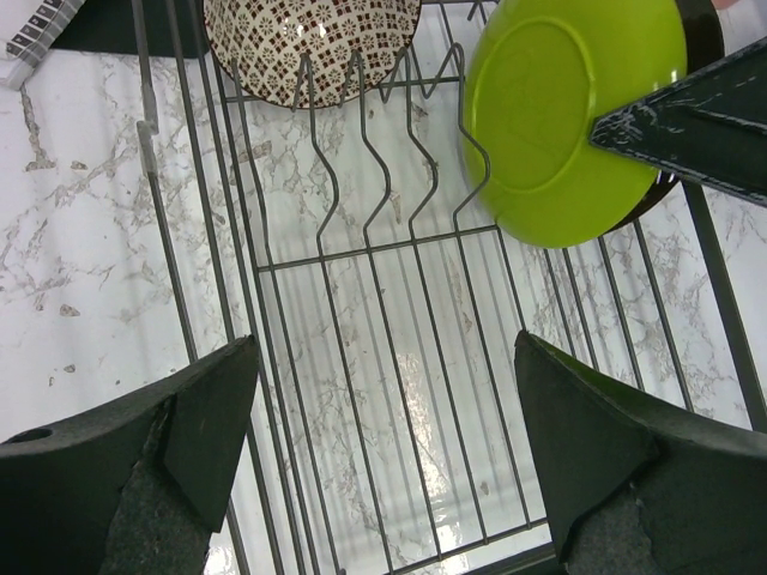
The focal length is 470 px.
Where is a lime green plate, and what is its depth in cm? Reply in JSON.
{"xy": [557, 62], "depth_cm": 22.7}
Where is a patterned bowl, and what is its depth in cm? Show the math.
Location: (265, 35)
Endpoints: (213, 53), (397, 53)
Span in the image = 397 - 213 = 184 px
True span ≈ 10.5 cm
Distance from the camera = focal length × true span / span in the image = 470 × 10.5 / 184 = 26.8 cm
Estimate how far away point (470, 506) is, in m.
0.308
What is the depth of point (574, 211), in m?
0.239
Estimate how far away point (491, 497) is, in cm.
31.2
